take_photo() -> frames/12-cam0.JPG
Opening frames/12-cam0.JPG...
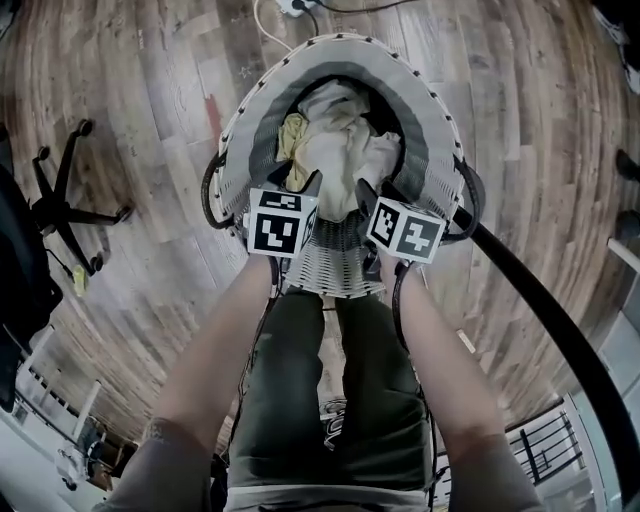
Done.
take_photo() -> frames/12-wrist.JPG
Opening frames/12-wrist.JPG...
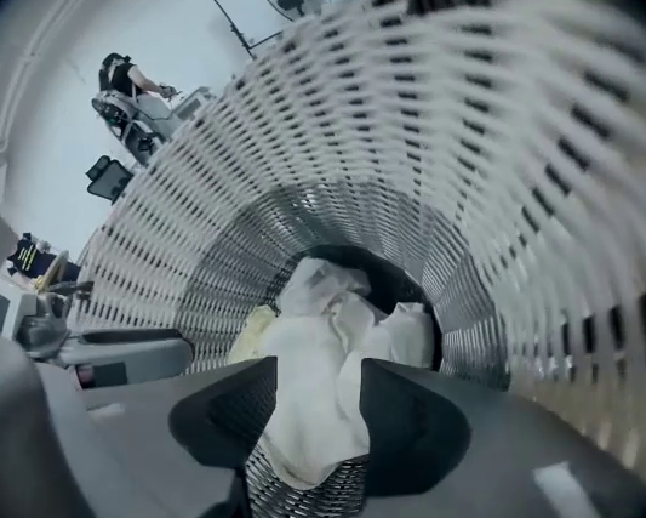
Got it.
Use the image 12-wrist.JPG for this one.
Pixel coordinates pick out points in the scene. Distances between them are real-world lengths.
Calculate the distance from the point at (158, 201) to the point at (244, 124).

144 mm

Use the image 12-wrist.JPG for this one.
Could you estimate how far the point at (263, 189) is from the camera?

254 mm

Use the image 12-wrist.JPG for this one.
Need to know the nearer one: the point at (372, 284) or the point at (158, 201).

the point at (158, 201)

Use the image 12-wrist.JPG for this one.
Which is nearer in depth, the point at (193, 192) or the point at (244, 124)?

the point at (244, 124)

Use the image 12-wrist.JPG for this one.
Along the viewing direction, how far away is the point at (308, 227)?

310 mm

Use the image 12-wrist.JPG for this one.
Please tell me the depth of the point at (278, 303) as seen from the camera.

332 mm

